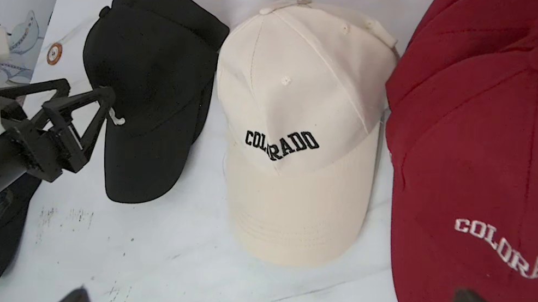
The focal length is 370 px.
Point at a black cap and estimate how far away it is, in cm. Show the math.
Location: (156, 38)
Endpoints: (88, 78), (207, 109)
Size in pixels = √((207 - 88)² + (109 - 78)²) = 123 px
Actual size ≈ 15.5 cm
Distance from the camera = focal length × actual size / size in pixels = 370 × 15.5 / 123 = 46.6 cm
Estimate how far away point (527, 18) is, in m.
0.22
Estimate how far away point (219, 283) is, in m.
0.41
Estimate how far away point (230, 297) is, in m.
0.40
